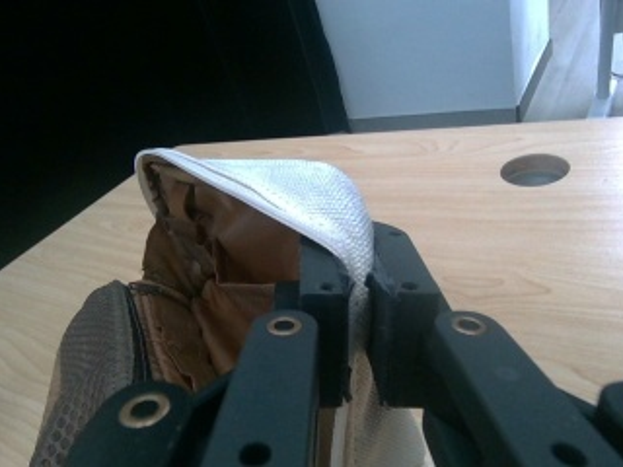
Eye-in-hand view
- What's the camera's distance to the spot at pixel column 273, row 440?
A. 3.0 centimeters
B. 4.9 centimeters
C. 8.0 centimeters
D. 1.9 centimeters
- B
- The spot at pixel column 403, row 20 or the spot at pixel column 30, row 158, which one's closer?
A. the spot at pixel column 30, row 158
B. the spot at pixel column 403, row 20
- A
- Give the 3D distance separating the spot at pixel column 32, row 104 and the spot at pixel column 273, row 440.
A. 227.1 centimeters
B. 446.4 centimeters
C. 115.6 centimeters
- C
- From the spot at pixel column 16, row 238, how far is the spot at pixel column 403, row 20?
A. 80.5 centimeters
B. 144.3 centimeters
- B
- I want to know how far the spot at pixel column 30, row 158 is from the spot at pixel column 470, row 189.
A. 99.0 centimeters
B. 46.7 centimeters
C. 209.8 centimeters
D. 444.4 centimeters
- A
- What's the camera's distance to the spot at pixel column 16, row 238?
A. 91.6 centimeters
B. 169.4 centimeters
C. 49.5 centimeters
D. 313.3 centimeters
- A
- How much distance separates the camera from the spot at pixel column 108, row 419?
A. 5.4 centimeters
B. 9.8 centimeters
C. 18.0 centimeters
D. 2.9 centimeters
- A
